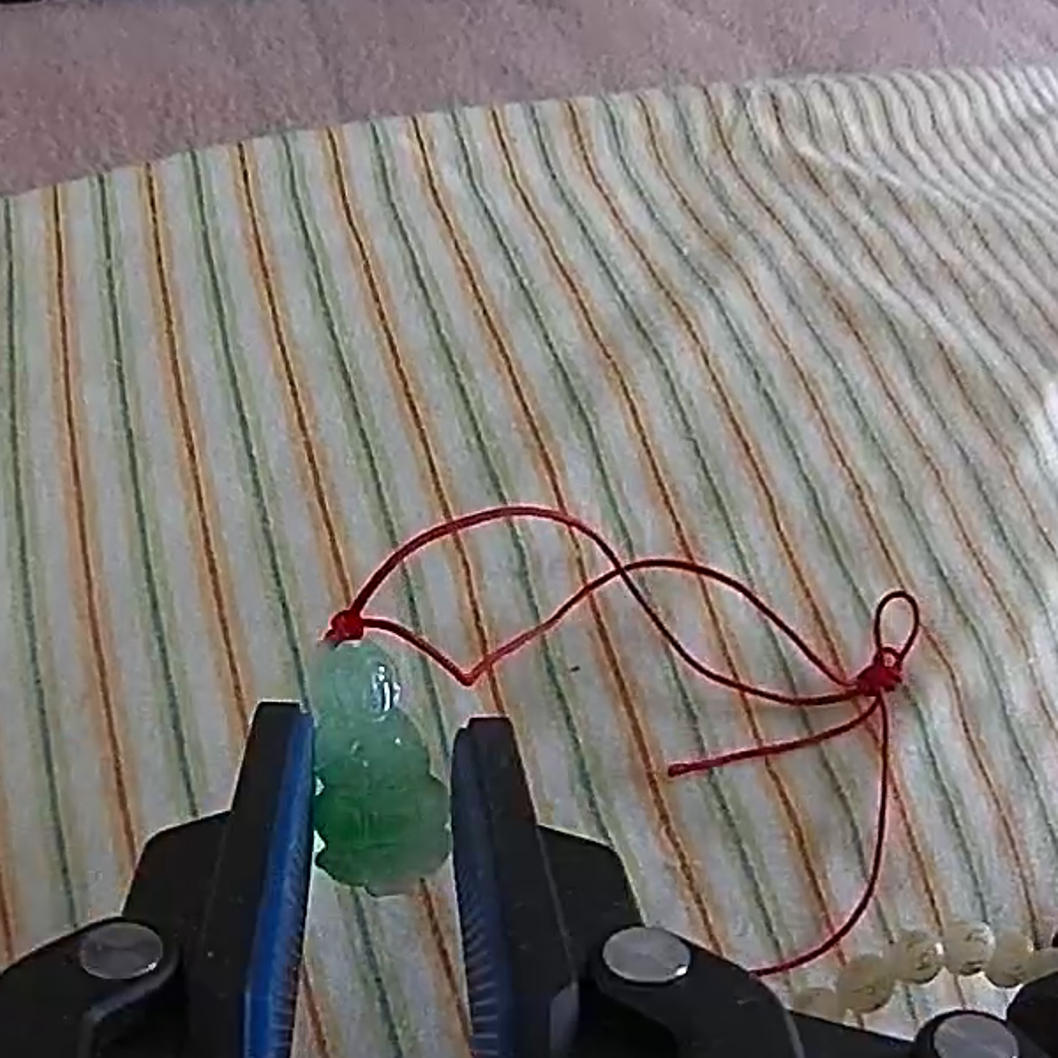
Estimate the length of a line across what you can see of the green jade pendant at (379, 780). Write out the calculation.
Physical size: about 3.0 cm
Edges: (374, 650), (384, 895)
Size in the image = sqrt((384 - 374)^2 + (895 - 650)^2) = 245 px
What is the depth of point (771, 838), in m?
0.147
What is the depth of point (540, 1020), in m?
0.074
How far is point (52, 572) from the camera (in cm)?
16.1
